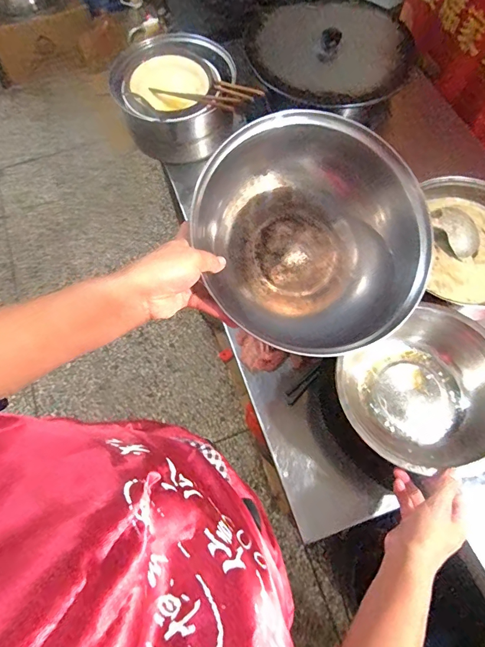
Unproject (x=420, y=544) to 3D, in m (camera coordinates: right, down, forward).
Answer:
(0.185, 0.229, 0.405)

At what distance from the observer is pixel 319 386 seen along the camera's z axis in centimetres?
64.2

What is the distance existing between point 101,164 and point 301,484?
1827 millimetres

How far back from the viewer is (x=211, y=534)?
0.243m

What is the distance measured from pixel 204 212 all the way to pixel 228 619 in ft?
1.283

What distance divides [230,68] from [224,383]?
3.174 feet

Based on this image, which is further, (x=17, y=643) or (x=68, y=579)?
(x=68, y=579)

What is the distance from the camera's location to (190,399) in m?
1.438

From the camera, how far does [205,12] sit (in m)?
1.242

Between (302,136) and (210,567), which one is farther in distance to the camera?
(302,136)

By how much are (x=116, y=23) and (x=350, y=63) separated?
5.753 feet

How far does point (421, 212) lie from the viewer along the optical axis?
425 mm

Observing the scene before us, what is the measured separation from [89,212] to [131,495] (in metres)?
1.881

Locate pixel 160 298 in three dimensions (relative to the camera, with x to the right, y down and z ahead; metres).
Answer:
(-0.076, -0.023, 0.361)

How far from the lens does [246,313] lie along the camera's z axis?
47.6 centimetres

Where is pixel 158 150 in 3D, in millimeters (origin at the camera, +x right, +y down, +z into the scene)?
(-179, -367, 830)

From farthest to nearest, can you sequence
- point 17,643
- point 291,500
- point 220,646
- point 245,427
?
1. point 245,427
2. point 291,500
3. point 220,646
4. point 17,643

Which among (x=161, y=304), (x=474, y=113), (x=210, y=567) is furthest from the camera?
(x=474, y=113)

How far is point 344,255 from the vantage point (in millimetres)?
513

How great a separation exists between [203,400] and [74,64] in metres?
2.071

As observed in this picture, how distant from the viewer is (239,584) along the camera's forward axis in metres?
0.226

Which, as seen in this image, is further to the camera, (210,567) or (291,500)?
(291,500)

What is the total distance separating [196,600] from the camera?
0.210 m
